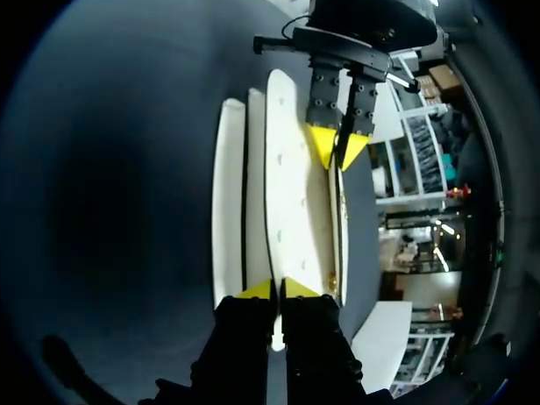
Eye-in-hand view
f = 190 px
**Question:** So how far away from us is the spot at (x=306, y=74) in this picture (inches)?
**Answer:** roughly 11.6 in

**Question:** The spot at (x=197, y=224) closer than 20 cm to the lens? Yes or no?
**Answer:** yes

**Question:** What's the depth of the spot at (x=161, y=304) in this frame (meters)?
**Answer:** roughly 0.094 m

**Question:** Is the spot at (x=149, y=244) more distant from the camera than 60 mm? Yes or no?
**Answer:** yes

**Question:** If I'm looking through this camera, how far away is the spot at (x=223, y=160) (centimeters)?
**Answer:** roughly 14.3 cm

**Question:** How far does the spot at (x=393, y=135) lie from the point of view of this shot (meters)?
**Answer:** roughly 0.492 m

